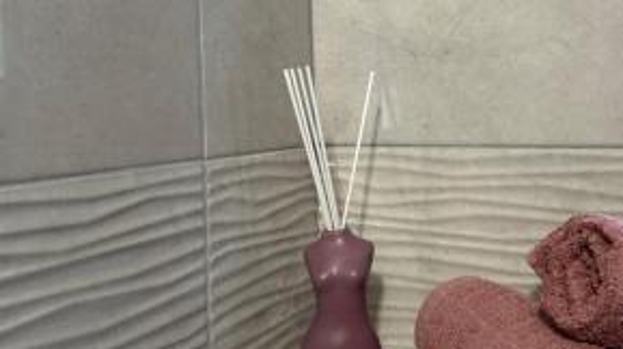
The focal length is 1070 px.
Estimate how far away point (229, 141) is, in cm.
92.4
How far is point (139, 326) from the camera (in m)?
0.815
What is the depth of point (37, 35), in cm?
72.8
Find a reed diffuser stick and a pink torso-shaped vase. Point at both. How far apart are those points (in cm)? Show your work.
Reed diffuser stick: pixel (358, 147), depth: about 103.9 cm
Pink torso-shaped vase: pixel (339, 324), depth: about 92.7 cm
Gap across the image: about 15.4 cm
Depth gap = 103.9 - 92.7 = 11.2 cm
Total distance = sqrt(gap across the image^2 + depth gap^2) = sqrt(15.4^2 + 11.2^2) = 19.0 cm
